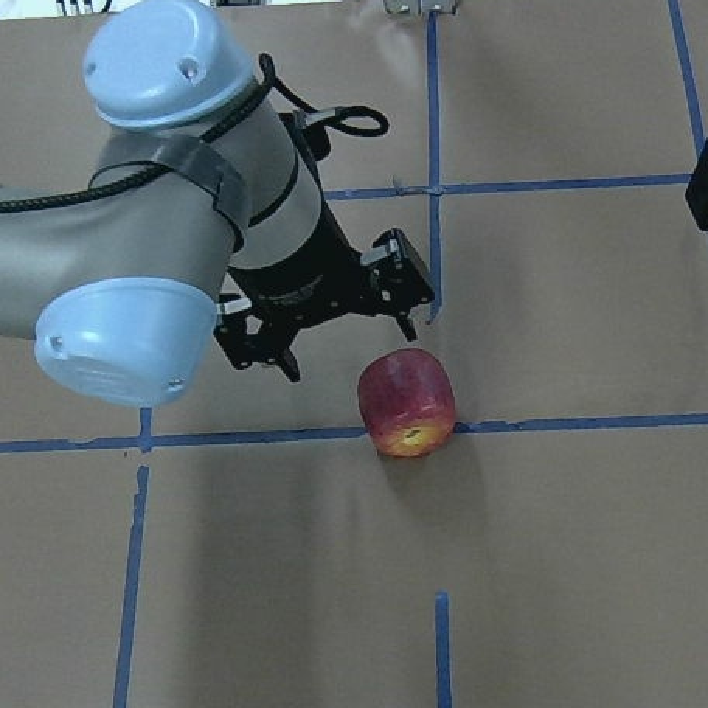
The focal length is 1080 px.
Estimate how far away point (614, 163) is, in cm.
98.5
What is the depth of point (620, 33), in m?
1.04
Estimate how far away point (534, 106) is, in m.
1.01
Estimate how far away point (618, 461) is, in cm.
86.4
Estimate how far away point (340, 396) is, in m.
0.90
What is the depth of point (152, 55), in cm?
51.5
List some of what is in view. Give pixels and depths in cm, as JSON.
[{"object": "red yellow apple", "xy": [406, 396], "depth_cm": 82.7}]
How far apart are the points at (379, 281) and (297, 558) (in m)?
0.24
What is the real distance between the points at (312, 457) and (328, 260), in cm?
25.2
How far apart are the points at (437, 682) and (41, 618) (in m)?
0.31
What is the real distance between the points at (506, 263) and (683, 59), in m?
0.29
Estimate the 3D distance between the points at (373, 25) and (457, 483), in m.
0.49
